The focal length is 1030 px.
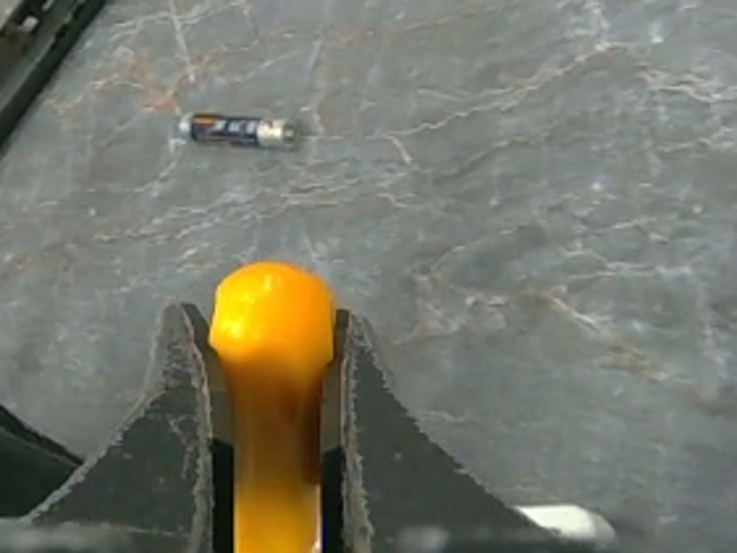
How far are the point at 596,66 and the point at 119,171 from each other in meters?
0.166

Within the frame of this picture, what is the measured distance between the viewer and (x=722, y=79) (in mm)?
259

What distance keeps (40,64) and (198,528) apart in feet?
1.088

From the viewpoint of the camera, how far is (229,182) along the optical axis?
325mm

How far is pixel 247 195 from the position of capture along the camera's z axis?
32.0cm

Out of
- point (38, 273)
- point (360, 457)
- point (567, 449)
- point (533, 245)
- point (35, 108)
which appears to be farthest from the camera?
point (35, 108)

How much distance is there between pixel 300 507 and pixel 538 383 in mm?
127

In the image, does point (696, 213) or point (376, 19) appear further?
point (376, 19)

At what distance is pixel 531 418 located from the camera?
253 mm

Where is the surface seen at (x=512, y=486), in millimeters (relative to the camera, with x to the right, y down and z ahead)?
(34, 49, 250)

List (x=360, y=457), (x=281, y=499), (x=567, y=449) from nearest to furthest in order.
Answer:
(x=360, y=457) → (x=281, y=499) → (x=567, y=449)

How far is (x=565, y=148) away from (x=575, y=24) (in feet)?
0.125

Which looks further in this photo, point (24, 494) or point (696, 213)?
point (24, 494)

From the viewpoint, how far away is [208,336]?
0.454ft

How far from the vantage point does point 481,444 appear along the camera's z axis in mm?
257

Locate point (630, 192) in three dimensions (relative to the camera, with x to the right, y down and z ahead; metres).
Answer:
(0.065, -0.021, 0.261)

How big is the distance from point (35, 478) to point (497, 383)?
126mm

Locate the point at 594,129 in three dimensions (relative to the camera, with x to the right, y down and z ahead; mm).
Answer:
(59, -39, 271)

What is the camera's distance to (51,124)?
377 mm

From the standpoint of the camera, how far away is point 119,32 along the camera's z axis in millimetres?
377

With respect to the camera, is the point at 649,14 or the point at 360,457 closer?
the point at 360,457

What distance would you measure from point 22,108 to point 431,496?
1.092 feet

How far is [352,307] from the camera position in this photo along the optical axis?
28.7 cm
